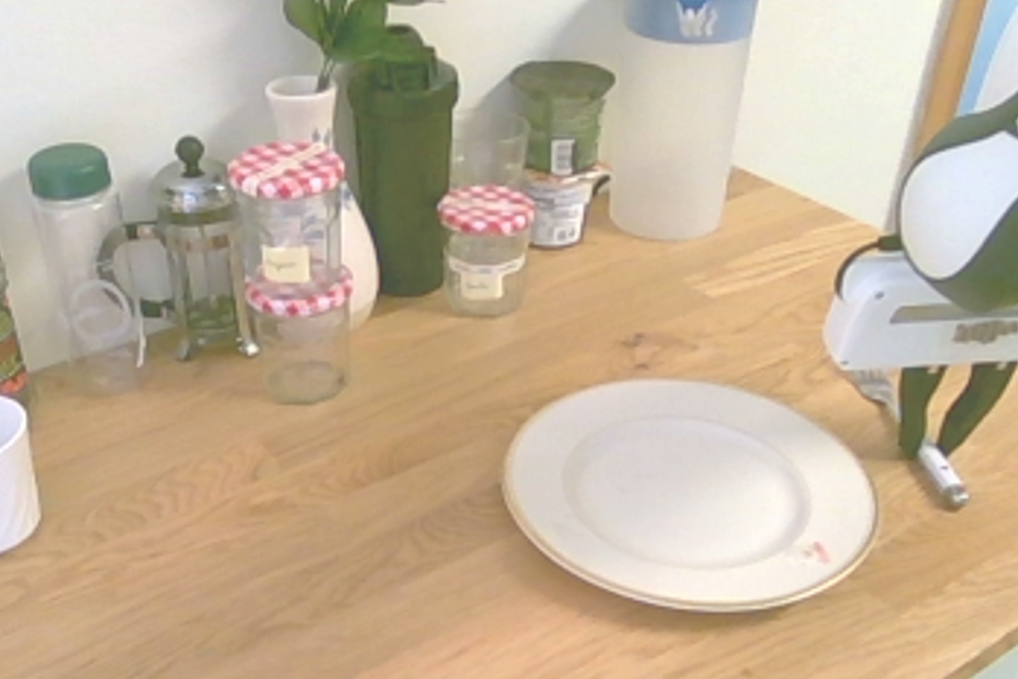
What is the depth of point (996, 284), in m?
0.56
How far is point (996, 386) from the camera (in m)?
0.79
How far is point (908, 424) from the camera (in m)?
0.81
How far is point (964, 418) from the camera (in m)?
0.81
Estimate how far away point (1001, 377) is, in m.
0.78
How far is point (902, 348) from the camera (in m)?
0.75
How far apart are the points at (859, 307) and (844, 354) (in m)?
0.04
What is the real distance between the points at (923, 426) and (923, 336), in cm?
9.2
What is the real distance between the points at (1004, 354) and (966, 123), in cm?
25.0
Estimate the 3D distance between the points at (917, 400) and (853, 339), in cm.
8.8
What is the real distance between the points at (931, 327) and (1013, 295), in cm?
18.4
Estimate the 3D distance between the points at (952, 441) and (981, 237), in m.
0.32
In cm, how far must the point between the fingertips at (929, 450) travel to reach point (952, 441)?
1.7
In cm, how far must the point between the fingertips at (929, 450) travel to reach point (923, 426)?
3.9
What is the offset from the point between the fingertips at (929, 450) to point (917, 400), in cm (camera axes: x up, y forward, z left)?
3.4, -4.8, 3.0
